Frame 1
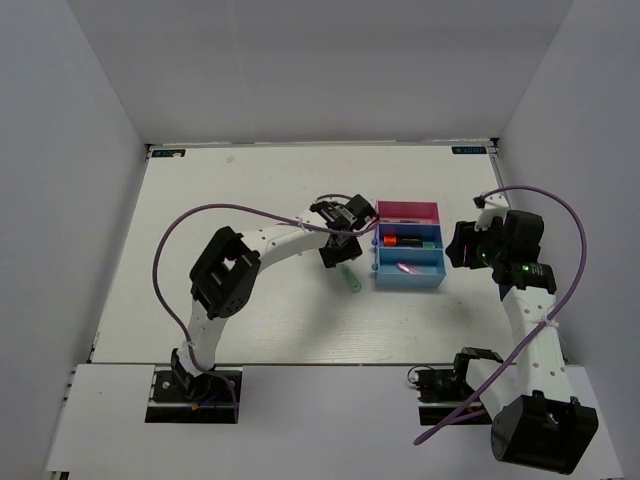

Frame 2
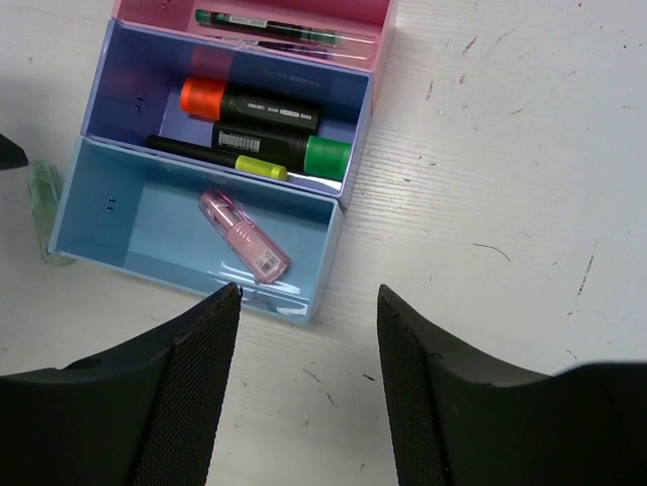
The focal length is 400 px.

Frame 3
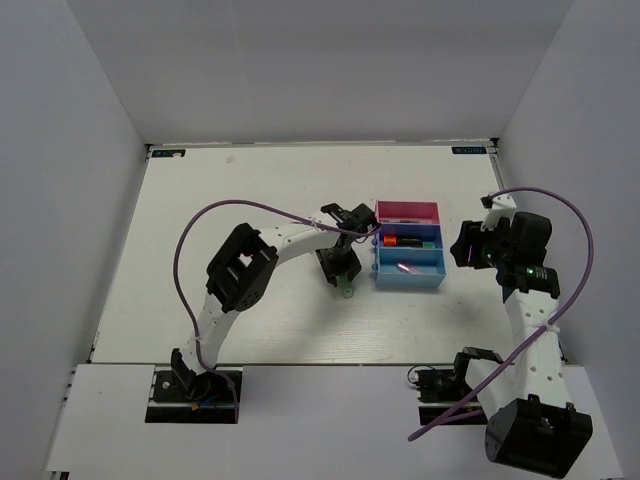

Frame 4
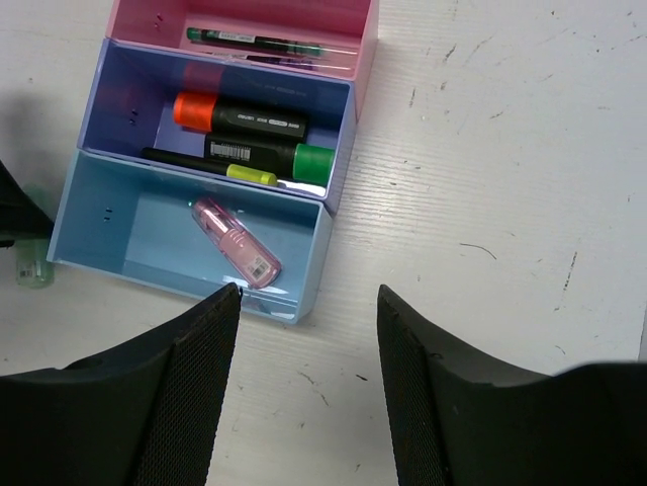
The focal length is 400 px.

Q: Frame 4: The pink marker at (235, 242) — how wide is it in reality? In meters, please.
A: 0.026 m
